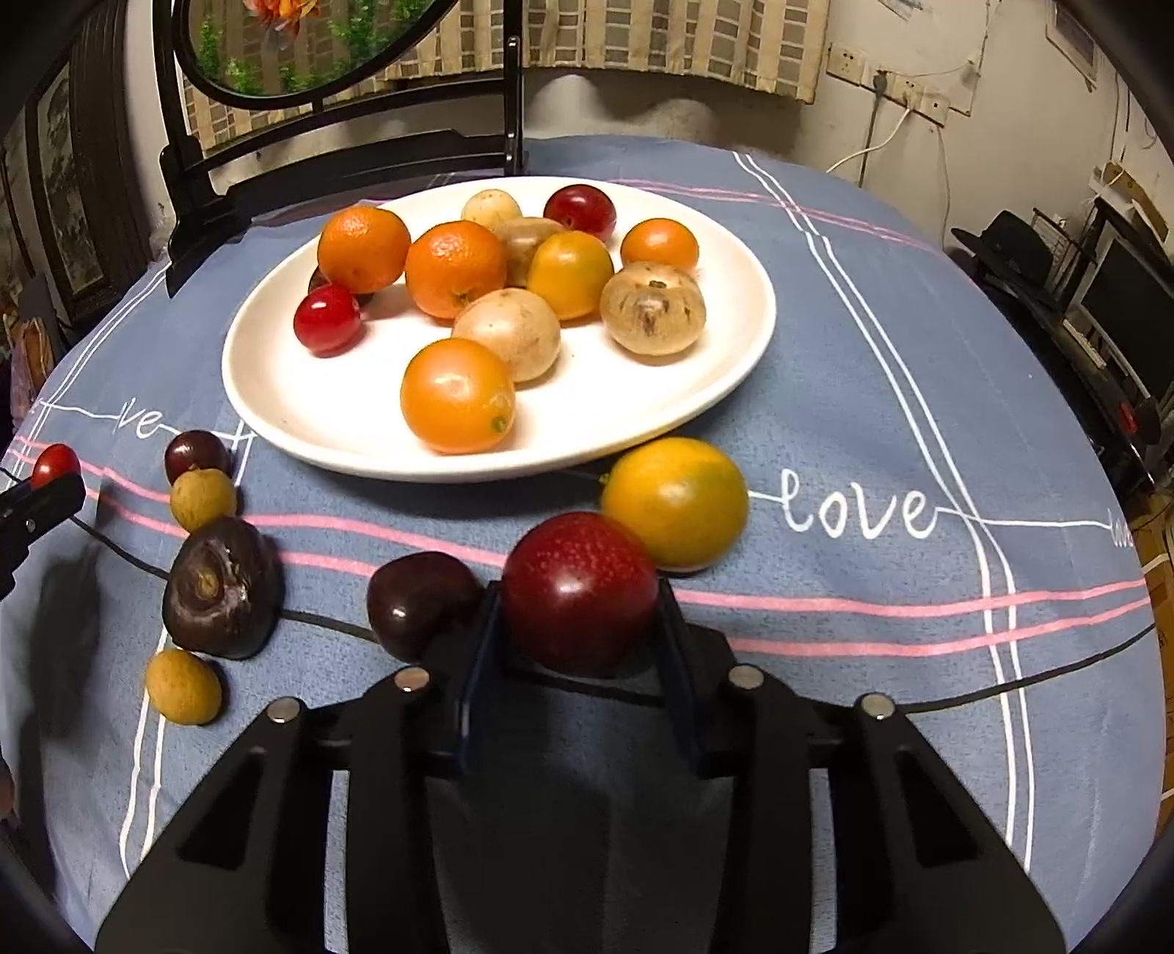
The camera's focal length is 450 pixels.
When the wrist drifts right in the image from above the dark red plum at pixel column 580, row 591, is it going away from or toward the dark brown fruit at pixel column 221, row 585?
Away from
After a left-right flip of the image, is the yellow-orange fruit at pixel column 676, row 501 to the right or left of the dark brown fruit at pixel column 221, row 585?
Left
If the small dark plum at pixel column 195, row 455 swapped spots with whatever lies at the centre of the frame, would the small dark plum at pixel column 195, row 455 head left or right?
Right
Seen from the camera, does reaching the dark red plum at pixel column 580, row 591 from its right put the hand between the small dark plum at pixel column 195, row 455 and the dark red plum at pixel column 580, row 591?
No
